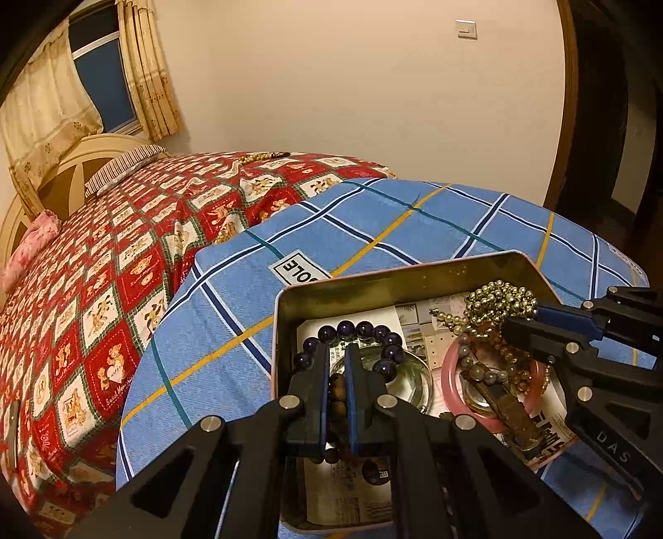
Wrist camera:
Q: Looking at this photo, what's the depth of the red bear-patterned quilt at [124, 257]?
A: Close to 0.319 metres.
Q: Say which is more distant from the camera: the blue checked cushion at [373, 224] or the open metal tin at [373, 286].
A: The blue checked cushion is further.
Q: What depth would a depth sensor at the camera report for the surface at [259, 206]?
A: The depth is 0.347 metres.
Q: I'd like to know the distance between the blue checked cushion at [373, 224] and the open metal tin at [373, 286].
A: I'd say 0.116 metres.
Q: how far apart the red bear-patterned quilt at [124, 257] and the surface at [329, 224]
A: About 0.348 metres, straight-line.
Q: The surface at [320, 134] and the surface at [434, 149]: which is further from the camera?
A: The surface at [320, 134] is more distant.
Q: The surface at [365, 288] or the surface at [329, 224], which one's closer?
A: Closer: the surface at [365, 288]
